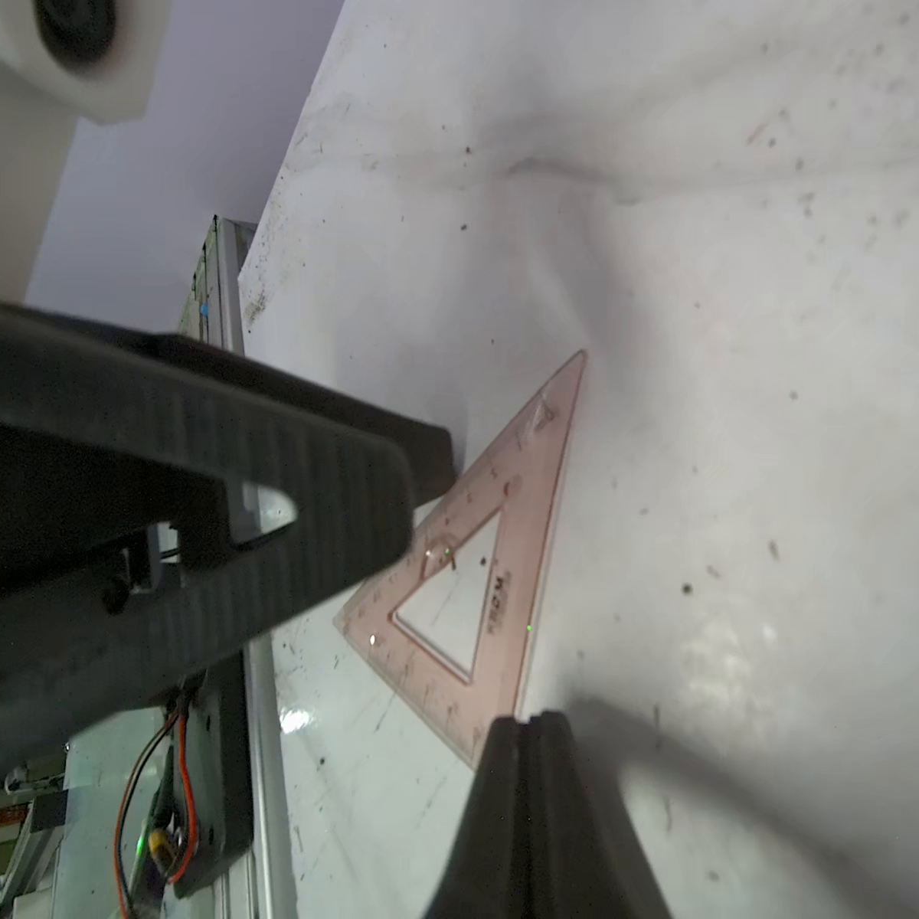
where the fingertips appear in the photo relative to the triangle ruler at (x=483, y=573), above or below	Below.
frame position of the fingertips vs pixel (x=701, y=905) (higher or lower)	Higher.
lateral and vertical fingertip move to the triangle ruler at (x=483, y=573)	Left 0.4 in, then up 0.4 in.
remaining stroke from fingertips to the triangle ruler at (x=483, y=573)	1.3 in.
